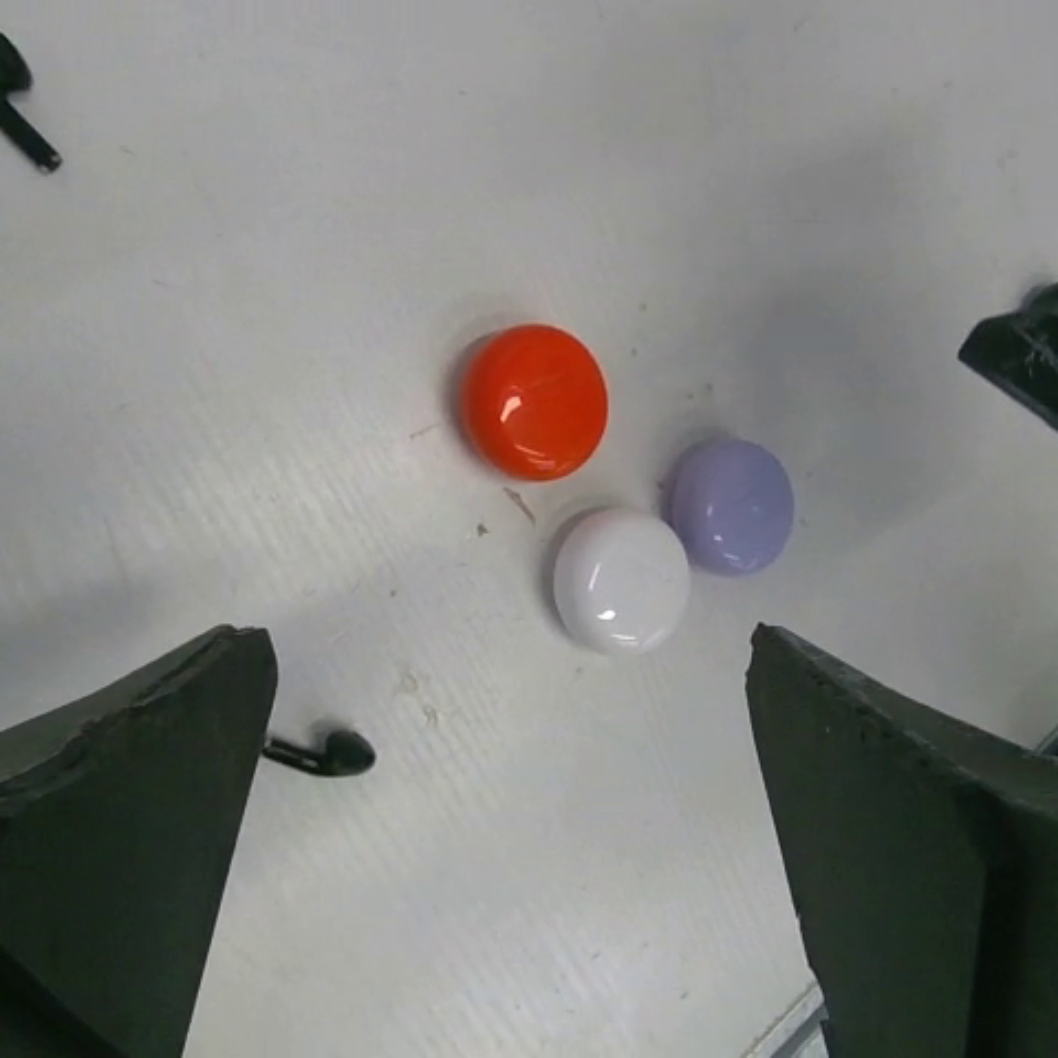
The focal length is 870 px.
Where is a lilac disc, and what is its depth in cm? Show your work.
Position in the image: (730, 490)
Opposite edges: (731, 439), (731, 574)
Span in pixels = 574 - 439 = 135 px
True span: about 4.7 cm
Depth = focal length * true span / span in pixels = 870 * 4.7 / 135 = 30.3 cm
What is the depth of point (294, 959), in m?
0.251
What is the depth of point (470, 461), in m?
0.276
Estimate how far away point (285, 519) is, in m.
0.249
